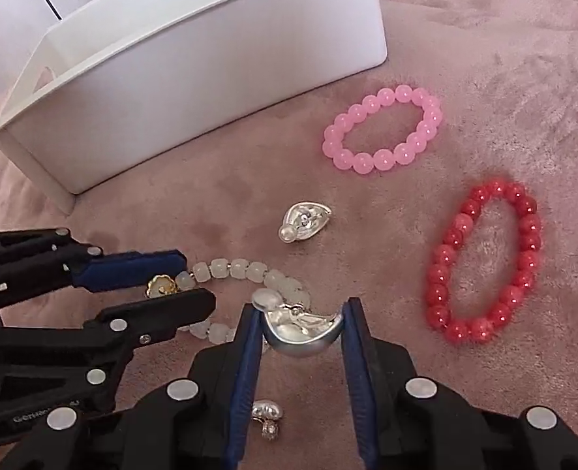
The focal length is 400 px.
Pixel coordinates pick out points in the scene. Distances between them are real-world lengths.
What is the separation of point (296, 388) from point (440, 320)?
6.5cm

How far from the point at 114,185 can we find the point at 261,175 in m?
0.130

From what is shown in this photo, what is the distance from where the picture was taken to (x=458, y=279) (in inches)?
6.32

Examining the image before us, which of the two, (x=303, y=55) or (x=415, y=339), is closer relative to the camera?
(x=415, y=339)

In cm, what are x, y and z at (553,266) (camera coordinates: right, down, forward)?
(11.2, 1.5, 14.4)

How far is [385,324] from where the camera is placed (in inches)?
6.36

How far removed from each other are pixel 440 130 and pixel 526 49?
112 millimetres

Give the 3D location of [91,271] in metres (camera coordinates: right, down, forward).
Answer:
(-0.098, 0.019, 0.181)

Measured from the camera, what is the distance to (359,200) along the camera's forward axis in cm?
20.7

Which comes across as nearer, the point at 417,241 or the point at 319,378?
the point at 319,378

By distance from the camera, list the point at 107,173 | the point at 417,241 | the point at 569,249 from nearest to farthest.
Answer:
the point at 569,249 → the point at 417,241 → the point at 107,173

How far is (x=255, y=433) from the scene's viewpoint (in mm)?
152

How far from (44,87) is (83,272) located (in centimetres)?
13.6

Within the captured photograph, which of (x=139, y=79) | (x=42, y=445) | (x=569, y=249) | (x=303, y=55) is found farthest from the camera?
(x=303, y=55)

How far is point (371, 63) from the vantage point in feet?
0.891

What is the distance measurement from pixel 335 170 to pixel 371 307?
0.088 m

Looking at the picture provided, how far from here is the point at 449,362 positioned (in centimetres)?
14.0

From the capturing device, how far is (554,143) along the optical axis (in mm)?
176

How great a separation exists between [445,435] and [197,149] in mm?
255

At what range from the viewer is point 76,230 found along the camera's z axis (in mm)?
277

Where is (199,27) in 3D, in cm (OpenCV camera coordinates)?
(-5.6, -12.5, 21.6)

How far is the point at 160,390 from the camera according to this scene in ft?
0.261

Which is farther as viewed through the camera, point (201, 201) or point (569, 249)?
point (201, 201)
